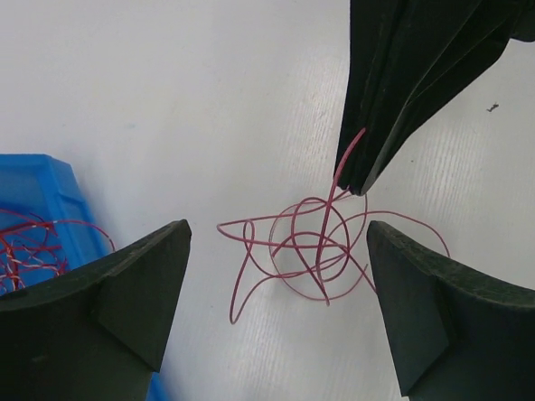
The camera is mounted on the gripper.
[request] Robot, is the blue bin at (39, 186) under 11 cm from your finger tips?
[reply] Nope.
